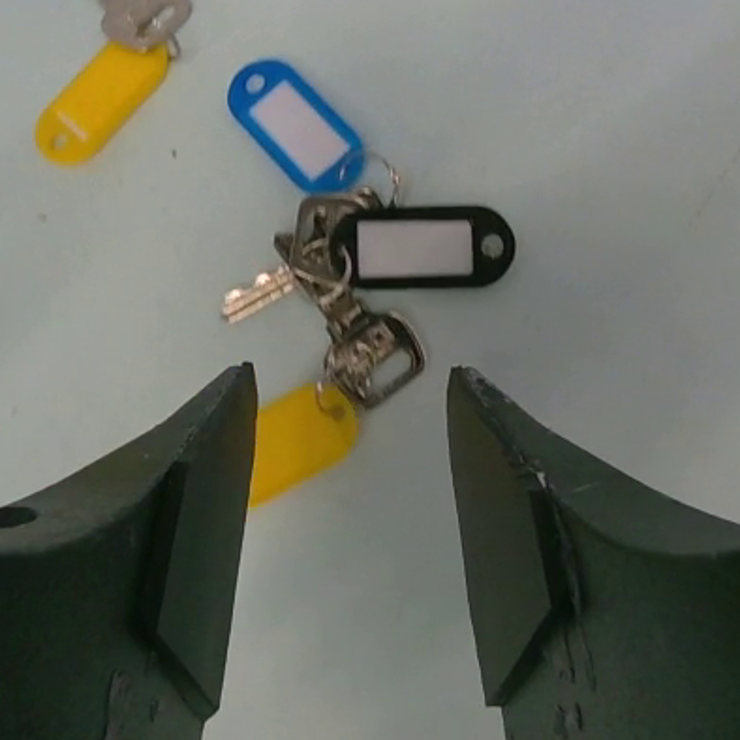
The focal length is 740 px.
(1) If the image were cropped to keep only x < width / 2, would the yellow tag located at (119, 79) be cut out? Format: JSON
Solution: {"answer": "no"}
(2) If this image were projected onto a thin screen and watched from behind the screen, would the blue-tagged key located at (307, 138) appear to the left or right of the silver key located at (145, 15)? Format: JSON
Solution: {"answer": "left"}
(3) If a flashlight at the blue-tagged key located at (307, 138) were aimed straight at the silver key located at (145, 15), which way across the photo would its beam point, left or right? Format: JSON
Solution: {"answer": "left"}
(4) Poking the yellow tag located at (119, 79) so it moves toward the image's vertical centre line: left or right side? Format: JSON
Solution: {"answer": "left"}
